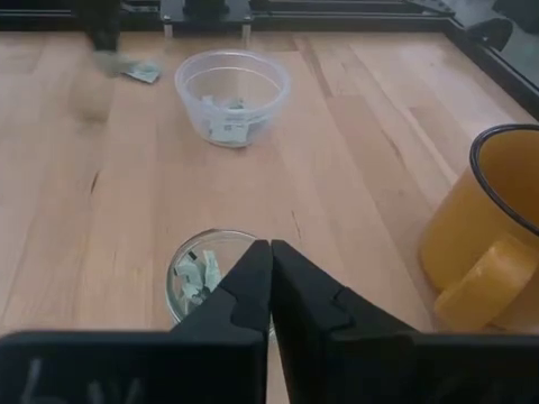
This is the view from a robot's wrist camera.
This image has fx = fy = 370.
Operator: Identify the direction, left or right, in which the handle must move to be horizontally centred in the picture.
Robot: left
Operator: For horizontal centring in the photo, must the amber mug travel left or right?
Robot: left
